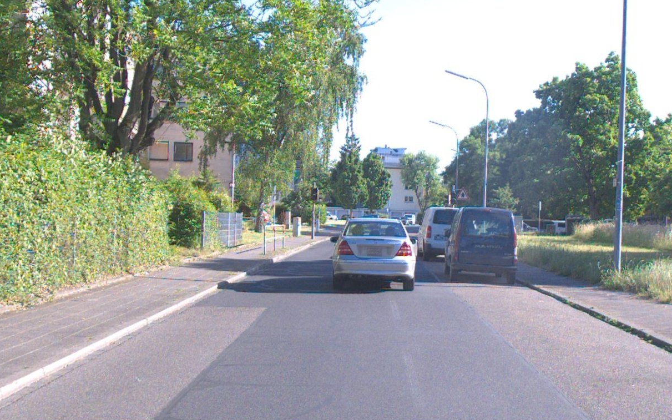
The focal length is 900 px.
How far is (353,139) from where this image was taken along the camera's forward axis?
169ft

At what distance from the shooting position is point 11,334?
34.8 ft

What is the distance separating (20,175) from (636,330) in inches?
367

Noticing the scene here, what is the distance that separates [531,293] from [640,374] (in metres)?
9.87

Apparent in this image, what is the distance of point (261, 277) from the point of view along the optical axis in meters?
21.4

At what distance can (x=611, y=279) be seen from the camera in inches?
785

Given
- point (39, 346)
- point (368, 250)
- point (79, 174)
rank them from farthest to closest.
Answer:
point (368, 250)
point (79, 174)
point (39, 346)

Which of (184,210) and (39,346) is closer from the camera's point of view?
(39,346)

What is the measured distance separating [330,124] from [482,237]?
31194mm

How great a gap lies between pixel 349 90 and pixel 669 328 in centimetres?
3745

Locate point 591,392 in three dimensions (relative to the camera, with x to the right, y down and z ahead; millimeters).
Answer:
(2321, 1582, 8034)

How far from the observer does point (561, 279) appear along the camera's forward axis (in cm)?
2269

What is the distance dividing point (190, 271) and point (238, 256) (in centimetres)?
680

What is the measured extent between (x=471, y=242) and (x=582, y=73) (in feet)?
156

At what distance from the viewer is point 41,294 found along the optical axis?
14.1m

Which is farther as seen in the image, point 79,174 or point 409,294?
point 409,294

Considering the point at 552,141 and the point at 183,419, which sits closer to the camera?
the point at 183,419

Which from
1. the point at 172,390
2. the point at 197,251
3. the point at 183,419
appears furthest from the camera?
the point at 197,251

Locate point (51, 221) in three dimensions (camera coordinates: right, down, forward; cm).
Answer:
(-456, 17, 1467)

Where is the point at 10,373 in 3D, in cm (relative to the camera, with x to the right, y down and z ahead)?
(-294, 141, 826)

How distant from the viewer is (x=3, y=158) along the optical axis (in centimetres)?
1285

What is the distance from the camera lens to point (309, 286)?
18888 mm

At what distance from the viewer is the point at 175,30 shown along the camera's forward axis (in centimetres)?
2116
